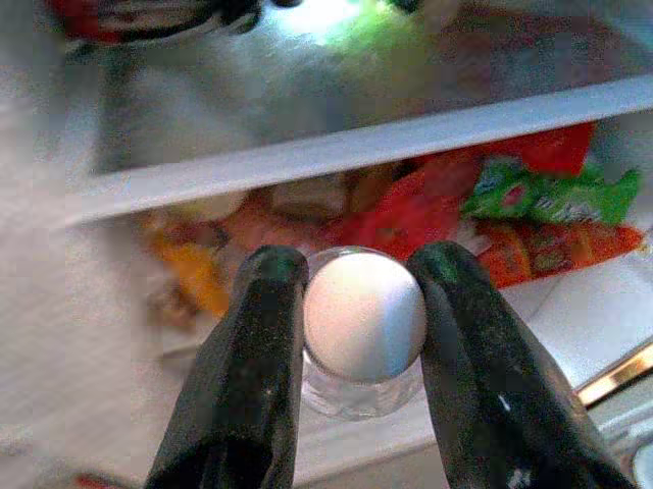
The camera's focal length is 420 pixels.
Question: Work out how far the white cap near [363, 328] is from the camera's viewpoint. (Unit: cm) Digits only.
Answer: 8.4

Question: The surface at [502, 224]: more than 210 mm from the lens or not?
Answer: yes

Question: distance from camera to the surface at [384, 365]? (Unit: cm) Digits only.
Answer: 8.2

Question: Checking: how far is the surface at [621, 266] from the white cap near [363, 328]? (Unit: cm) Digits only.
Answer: 56.5

